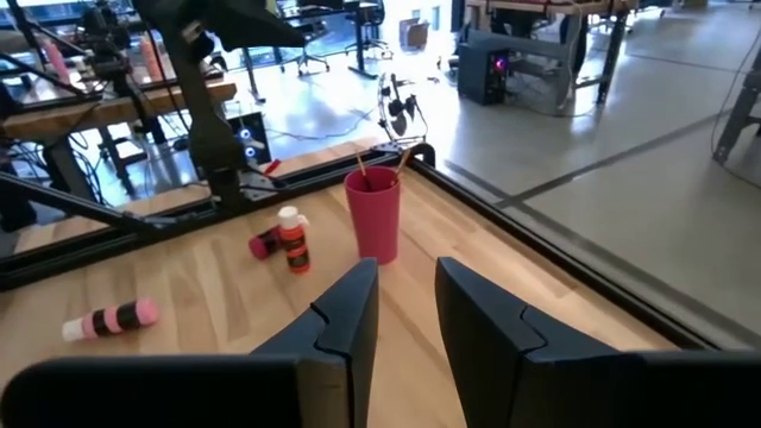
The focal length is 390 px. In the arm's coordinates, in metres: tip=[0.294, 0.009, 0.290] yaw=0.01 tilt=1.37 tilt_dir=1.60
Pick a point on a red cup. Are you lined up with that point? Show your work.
Red cup: pixel (375, 214)
Where the gripper would land if it went straight down: below the picture
Offset right in the picture ≈ -0.040 m
Offset up in the picture ≈ 0.357 m
Picture right, in the arm's axes = (cos(yaw), sin(yaw)) = (cos(0.01), sin(0.01)) = (1.000, 0.010)
Picture up, in the arm's axes = (-sin(yaw), cos(yaw)) = (-0.010, 1.000)
Move = offset right × picture right + offset up × picture up = -0.040 × (1.000, 0.010) + 0.357 × (-0.010, 1.000) = (-0.044, 0.357) m
Target = tip + move = (0.294, 0.009) + (-0.044, 0.357) = (0.250, 0.366) m
Length of the move = √((-0.044)² + 0.357²) = 0.360 m
Lined up (within 0.02 m)? 0.360 ≥ 0.02, so no
